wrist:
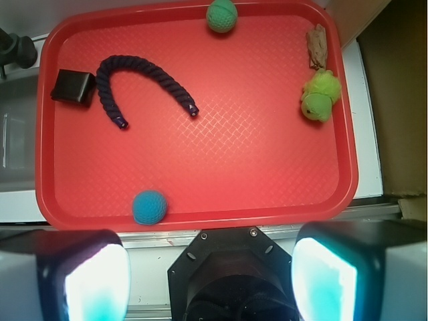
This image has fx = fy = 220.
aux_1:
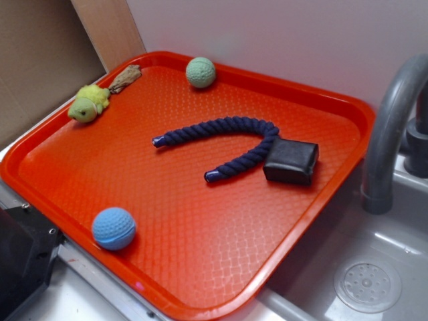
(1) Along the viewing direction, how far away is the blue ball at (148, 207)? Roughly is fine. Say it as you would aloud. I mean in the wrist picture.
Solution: Twenty-five centimetres
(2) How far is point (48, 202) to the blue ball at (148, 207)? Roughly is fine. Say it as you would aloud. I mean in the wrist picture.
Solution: Fourteen centimetres
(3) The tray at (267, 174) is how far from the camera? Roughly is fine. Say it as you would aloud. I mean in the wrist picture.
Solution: Twenty-eight centimetres
